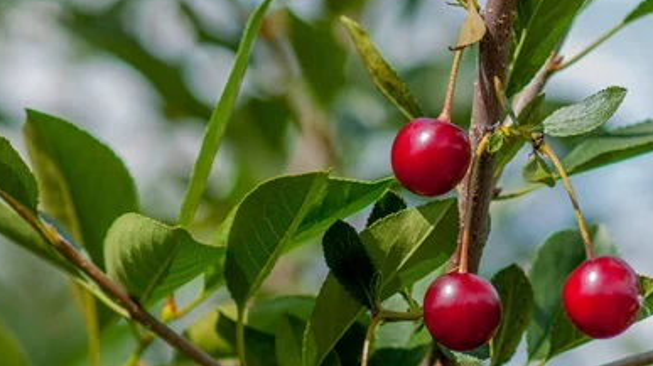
<question>I'd like the distance from the camera to the cherry stem at x=469, y=203. I need it in meters. Return JSON.</question>
<answer>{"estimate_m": 0.360}</answer>
<question>What's the biggest dimension of the cherry stem at x=469, y=203 in meters? Return JSON.</question>
<answer>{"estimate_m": 0.030}</answer>
